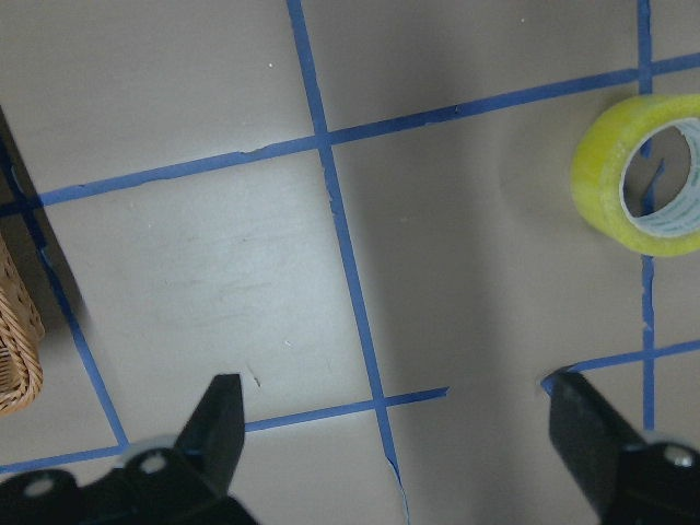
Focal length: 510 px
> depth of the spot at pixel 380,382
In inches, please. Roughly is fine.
about 18 inches
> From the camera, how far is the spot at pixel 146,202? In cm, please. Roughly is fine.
about 39 centimetres
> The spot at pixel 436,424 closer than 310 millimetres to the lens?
nope
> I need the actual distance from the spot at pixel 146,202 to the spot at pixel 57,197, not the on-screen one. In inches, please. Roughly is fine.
about 3 inches
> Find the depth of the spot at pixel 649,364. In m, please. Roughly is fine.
about 0.44 metres
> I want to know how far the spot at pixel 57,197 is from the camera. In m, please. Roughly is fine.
about 0.39 metres
